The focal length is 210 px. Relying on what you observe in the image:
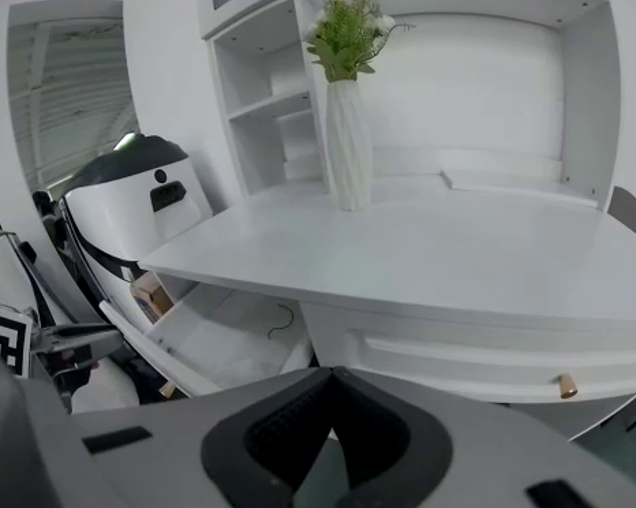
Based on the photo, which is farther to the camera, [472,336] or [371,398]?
[472,336]

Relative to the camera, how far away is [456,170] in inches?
20.65

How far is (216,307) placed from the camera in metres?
0.502

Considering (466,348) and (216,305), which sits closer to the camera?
(466,348)

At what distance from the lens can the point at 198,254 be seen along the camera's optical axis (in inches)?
12.41

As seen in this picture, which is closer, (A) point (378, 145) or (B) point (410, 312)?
(B) point (410, 312)

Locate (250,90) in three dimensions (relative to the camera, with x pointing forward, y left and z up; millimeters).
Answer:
(561, 219, 520)

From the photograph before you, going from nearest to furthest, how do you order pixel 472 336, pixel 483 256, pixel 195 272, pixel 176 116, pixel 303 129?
pixel 472 336, pixel 483 256, pixel 195 272, pixel 303 129, pixel 176 116

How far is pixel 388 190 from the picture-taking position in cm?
44.9

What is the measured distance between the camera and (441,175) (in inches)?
21.25

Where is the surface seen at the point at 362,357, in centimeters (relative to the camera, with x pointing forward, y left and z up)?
(21.0, -4.9, -11.5)

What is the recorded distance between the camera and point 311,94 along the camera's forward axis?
403 millimetres

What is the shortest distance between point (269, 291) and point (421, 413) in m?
0.173

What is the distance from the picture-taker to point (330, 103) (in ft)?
0.921

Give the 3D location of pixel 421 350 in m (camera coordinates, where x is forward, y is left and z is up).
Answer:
(0.170, -0.098, -0.091)

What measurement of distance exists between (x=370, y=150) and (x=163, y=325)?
52.8 centimetres

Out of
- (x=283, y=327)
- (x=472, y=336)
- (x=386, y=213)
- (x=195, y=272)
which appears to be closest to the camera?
(x=472, y=336)

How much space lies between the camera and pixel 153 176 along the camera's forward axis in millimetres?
626

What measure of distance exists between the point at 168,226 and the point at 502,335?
0.927 metres

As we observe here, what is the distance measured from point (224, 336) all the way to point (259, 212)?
0.940ft

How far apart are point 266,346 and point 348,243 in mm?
267

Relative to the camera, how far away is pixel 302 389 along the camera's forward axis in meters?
0.077

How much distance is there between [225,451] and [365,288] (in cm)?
14.6
